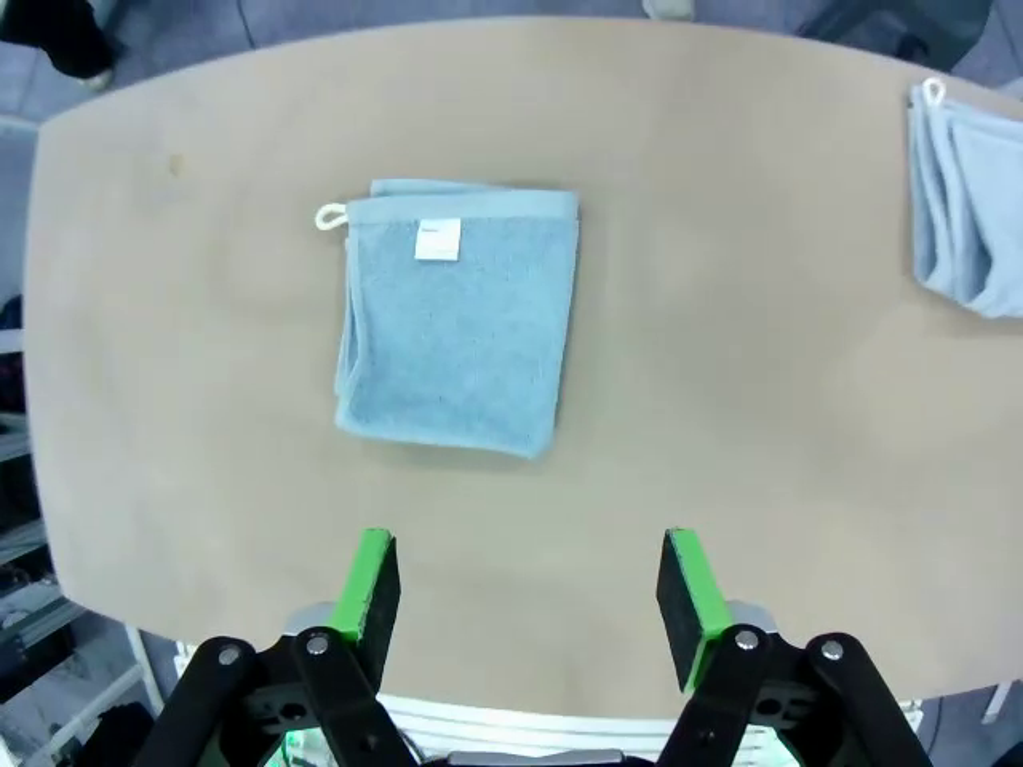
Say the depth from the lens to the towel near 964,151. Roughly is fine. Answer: ~13 inches
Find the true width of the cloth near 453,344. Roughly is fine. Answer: ~7 inches
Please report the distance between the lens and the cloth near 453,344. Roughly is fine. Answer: ~17 inches
